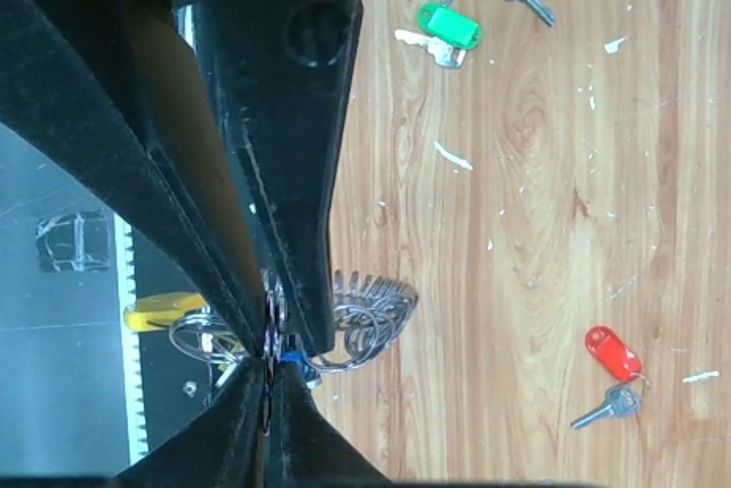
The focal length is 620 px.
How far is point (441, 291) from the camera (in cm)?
46.5
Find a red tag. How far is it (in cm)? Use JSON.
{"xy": [605, 343], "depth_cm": 45.8}
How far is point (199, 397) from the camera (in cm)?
48.3
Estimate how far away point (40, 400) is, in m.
0.494
